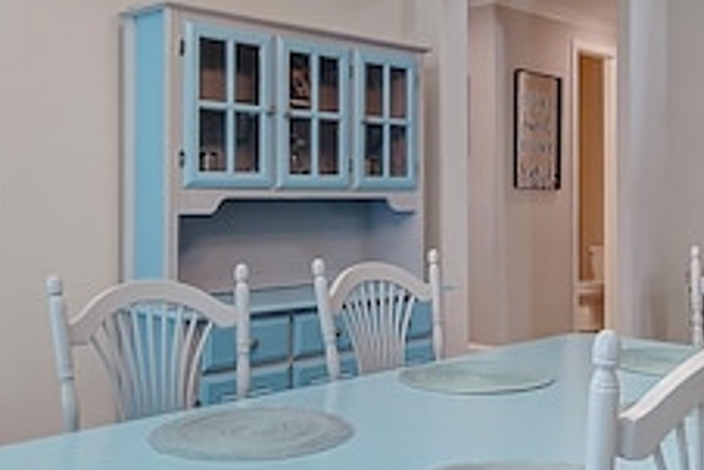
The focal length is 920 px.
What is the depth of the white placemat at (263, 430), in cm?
171.0
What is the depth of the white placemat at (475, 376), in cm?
224.2
